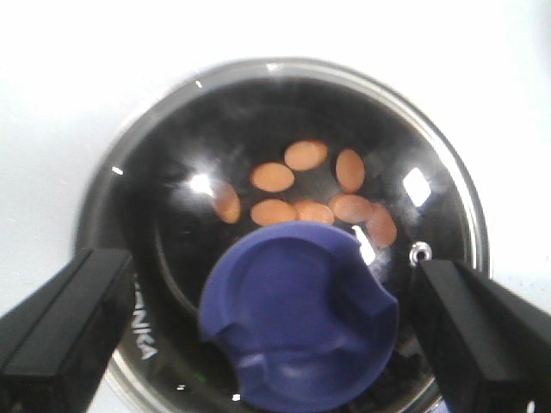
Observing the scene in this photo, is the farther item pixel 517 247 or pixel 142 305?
pixel 517 247

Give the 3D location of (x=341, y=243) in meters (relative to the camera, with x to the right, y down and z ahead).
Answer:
(0.018, 0.015, 0.120)

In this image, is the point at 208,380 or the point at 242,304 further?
the point at 208,380

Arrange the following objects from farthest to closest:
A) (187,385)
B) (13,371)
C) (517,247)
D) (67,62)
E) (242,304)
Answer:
(517,247) → (67,62) → (187,385) → (242,304) → (13,371)

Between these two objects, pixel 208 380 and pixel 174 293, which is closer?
pixel 208 380

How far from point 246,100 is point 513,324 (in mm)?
181

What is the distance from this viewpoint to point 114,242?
0.647 feet

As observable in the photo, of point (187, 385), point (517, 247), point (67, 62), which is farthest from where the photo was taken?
point (517, 247)

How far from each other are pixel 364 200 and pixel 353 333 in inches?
4.97

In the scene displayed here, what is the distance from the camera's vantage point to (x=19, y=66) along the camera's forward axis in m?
0.24

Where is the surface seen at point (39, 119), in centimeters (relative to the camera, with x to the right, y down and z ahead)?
(-13.3, -3.9, 24.1)

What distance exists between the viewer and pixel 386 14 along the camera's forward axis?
244 mm

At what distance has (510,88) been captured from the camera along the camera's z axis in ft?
0.85

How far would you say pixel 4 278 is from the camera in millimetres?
254

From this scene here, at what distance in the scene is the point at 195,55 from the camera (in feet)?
0.78

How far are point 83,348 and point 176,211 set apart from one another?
16.7 cm

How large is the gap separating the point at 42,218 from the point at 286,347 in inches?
7.47

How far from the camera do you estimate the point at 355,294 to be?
0.403 feet

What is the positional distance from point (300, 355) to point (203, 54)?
174 millimetres

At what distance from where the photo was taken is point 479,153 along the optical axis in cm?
25.9

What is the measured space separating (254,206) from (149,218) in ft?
0.19

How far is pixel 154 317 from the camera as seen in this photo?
0.706 feet

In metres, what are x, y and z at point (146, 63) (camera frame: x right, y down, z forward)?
(-0.073, -0.071, 0.240)
